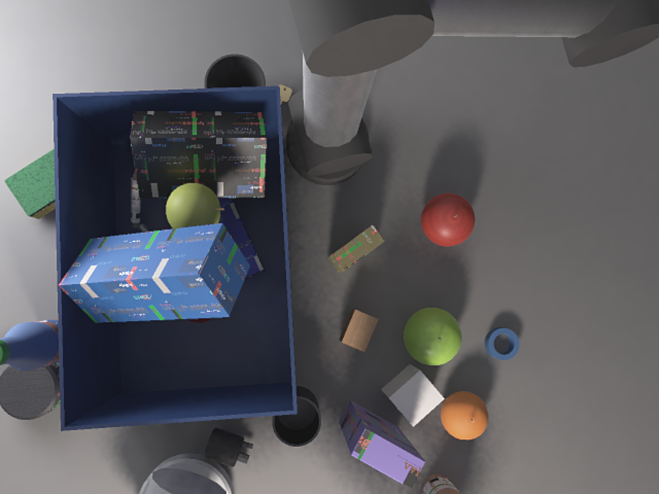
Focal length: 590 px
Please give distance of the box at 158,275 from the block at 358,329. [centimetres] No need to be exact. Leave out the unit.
34
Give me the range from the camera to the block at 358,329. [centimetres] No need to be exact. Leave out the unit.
85
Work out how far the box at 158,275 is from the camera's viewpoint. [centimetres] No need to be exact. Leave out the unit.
60
